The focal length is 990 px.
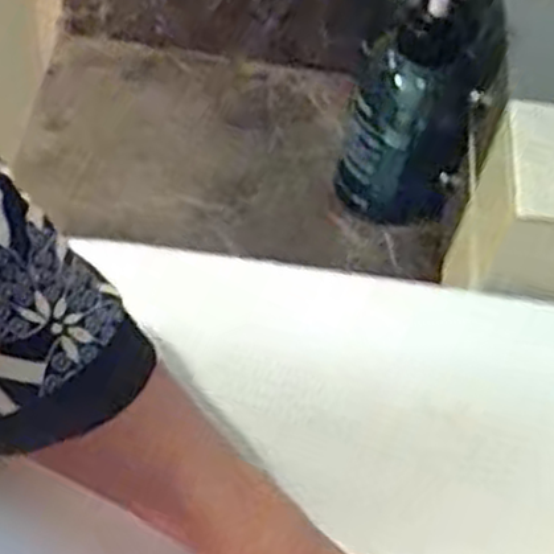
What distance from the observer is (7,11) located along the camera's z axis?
702 millimetres

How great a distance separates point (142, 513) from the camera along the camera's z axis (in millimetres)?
359

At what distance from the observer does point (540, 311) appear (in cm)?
46.6

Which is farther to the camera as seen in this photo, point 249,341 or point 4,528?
point 249,341

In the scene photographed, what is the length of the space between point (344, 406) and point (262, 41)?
0.317m

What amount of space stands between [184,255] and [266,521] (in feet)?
0.503

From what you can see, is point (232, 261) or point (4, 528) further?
point (232, 261)

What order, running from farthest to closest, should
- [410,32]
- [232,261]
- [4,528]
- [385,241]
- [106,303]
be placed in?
[385,241]
[410,32]
[232,261]
[4,528]
[106,303]

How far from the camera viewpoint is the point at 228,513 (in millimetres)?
357

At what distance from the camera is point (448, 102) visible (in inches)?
22.34

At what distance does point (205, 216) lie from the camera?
627mm

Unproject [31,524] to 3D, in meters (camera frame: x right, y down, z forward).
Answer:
(-0.096, 0.097, 0.380)

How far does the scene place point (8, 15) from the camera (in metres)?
0.704

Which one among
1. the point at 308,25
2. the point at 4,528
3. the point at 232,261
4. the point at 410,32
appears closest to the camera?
the point at 4,528

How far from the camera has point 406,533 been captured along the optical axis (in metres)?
0.477

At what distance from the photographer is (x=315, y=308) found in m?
0.471

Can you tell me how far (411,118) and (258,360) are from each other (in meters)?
0.190

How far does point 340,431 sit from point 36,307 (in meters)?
0.208

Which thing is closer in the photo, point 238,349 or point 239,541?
point 239,541

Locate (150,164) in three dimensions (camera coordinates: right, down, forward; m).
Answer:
(-0.082, -0.072, 0.640)

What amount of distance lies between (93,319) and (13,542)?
0.113m

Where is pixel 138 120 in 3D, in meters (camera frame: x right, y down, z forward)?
(-0.092, -0.103, 0.660)

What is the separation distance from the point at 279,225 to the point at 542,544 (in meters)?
0.259
